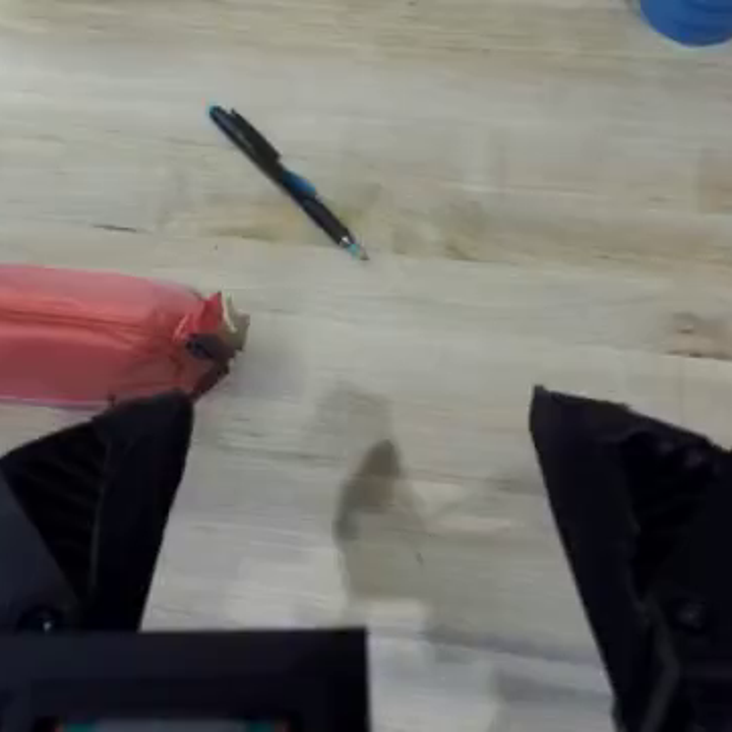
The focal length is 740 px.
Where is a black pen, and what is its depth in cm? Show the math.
Location: (247, 139)
Opposite edges: (215, 106), (366, 257)
Size in pixels = √((366 - 215)² + (257 - 106)²) = 214 px
Physical size ≈ 14.5 cm
Depth = focal length · physical size / size in pixels = 740 · 14.5 / 214 = 50.1 cm
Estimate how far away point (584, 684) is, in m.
0.407
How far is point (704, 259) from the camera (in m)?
0.446
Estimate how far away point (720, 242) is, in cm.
44.7
